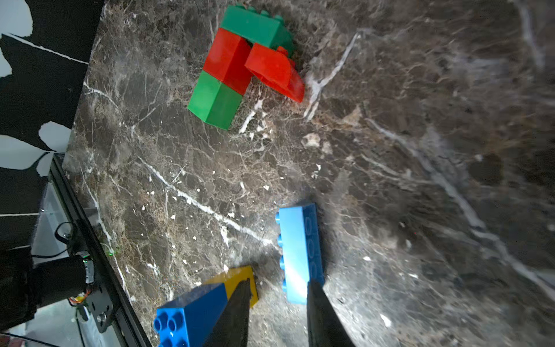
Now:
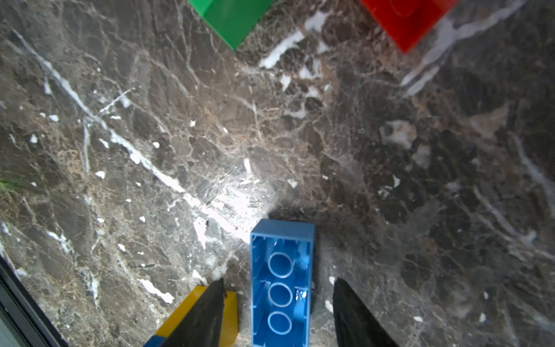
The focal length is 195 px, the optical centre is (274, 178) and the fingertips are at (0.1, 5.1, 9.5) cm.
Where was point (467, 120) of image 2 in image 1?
[342, 121]
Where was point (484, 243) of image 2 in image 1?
[383, 187]
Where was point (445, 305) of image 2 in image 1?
[379, 241]
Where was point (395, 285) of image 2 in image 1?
[342, 236]
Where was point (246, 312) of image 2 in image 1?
[259, 288]
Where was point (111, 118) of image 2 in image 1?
[177, 183]
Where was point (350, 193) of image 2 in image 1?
[297, 182]
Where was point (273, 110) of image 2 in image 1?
[249, 151]
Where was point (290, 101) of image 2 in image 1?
[256, 144]
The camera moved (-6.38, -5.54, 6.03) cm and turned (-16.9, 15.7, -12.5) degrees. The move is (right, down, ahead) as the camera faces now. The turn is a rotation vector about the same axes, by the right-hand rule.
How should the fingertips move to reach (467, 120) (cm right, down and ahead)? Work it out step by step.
Same point in image 1: (342, 121)
Lens distortion: small
Corrected for the turn = (342, 121) rotated by (16.9, -15.7, 12.5) degrees = (309, 70)
Disparity in x = 309 - 467 = -158 px
Pixels from centre = 309 - 274 = 35 px
Depth = (focal length · move right - pixels from centre · move ahead) / disparity = (195 · (-6.38) - 35 · 6.03) / (-158) = (-1244.1 - 211.05) / (-158) = -1455.15 / (-158) = 9.2 cm
Right of the camera ≈ 9.1 cm
Down from the camera ≈ -2.5 cm
Offset = (right, down, depth) - fingertips = (9.1, -2.5, 9.2) - (0.1, 5.1, 9.5) = (9.0, -7.6, -0.3) cm
Is that point where the fingertips would close? no
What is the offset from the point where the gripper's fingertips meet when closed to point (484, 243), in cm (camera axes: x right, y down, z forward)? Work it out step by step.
Same point in image 1: (383, 187)
Lens distortion: small
Corrected for the turn = (383, 187) rotated by (16.9, -15.7, 12.5) degrees = (324, 147)
Disparity in x = 324 - 484 = -160 px
Pixels from centre = 324 - 274 = 50 px
Depth = (focal length · move right - pixels from centre · move ahead) / disparity = (195 · (-6.38) - 50 · 6.03) / (-160) = (-1244.1 - 301.5) / (-160) = -1545.6 / (-160) = 9.7 cm
Right of the camera ≈ 10.5 cm
Down from the camera ≈ 3.0 cm
Offset = (right, down, depth) - fingertips = (10.5, 3.0, 9.7) - (0.1, 5.1, 9.5) = (10.4, -2.1, 0.2) cm
Is that point where the fingertips would close? no
